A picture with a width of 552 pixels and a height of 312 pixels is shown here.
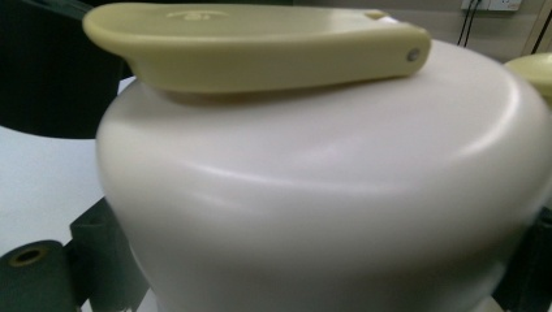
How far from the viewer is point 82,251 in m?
0.068

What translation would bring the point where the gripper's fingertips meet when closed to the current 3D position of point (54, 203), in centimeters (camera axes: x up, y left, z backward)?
(-2.4, 16.3, -8.2)

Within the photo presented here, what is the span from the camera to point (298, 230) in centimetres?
4.3

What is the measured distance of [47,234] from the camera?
17.1 cm

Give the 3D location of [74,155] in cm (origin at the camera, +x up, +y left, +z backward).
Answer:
(0.1, 17.4, -24.4)

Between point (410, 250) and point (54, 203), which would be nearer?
point (410, 250)

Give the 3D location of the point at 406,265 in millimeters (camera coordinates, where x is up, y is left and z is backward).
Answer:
(-17, -21, -44)

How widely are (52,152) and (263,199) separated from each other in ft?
0.932

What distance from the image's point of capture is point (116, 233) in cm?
6.6

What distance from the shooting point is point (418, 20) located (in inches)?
44.25

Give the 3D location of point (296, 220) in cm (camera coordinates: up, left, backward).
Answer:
(-1.0, -0.3, -4.4)

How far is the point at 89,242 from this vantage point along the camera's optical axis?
0.066m

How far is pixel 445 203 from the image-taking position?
1.76 inches

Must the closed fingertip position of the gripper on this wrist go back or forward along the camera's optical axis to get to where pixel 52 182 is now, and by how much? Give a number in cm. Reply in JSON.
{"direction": "forward", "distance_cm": 10.1}

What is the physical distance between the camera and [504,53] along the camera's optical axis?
102.1 centimetres

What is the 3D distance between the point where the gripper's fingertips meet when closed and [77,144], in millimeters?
240

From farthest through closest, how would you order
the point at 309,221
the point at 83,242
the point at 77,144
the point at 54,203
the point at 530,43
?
the point at 530,43 → the point at 77,144 → the point at 54,203 → the point at 83,242 → the point at 309,221

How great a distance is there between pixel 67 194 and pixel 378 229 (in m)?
0.229

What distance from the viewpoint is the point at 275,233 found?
0.043m

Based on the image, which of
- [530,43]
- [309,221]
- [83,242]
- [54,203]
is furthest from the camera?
[530,43]

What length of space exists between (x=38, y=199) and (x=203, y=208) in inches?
8.68

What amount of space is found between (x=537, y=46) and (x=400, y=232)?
4.375ft

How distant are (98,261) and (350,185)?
6.4cm

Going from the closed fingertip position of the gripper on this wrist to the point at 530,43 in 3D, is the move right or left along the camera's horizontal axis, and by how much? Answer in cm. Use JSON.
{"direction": "right", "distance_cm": 87.5}

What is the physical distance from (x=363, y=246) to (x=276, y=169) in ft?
0.060

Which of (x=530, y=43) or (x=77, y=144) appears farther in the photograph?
(x=530, y=43)

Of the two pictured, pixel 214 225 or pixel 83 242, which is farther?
pixel 83 242
